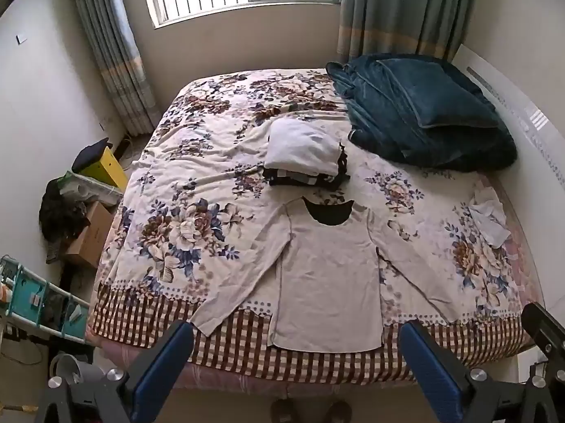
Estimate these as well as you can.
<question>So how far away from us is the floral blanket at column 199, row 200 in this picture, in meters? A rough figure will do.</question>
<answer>0.87</answer>
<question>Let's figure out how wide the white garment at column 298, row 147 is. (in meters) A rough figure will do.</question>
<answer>0.25</answer>
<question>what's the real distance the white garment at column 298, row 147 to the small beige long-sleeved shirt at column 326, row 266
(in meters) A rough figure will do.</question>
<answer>0.40</answer>
